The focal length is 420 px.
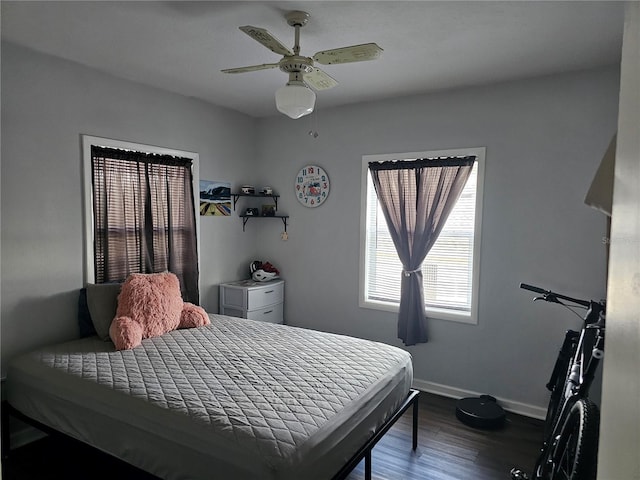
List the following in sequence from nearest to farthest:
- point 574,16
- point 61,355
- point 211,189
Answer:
point 574,16 < point 61,355 < point 211,189

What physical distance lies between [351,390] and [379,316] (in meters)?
1.80

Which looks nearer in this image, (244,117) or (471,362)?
(471,362)

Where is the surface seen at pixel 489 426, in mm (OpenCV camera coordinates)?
(1236, 1360, 3068)

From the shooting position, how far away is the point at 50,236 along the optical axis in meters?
2.92

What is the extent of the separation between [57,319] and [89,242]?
1.92ft

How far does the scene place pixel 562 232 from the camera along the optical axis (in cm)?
314

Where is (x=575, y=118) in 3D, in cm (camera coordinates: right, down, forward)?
(186, -88, 306)

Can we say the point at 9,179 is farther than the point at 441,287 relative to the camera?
No

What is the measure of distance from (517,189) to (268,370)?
2334mm

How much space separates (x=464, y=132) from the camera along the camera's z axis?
11.5 ft

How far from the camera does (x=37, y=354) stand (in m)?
2.65

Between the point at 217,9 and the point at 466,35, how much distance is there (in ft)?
4.66

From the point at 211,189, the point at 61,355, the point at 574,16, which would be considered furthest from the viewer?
the point at 211,189

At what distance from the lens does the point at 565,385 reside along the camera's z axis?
239 centimetres

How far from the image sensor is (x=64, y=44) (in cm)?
266

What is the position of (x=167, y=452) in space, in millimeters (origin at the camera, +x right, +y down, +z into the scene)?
(-687, 958, 1896)

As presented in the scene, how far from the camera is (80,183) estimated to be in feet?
10.1

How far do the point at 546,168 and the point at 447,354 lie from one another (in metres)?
1.72

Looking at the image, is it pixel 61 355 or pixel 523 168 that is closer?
pixel 61 355

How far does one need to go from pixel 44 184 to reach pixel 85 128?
52 centimetres

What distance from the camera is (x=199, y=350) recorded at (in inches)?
108

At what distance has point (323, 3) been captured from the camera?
83.2 inches
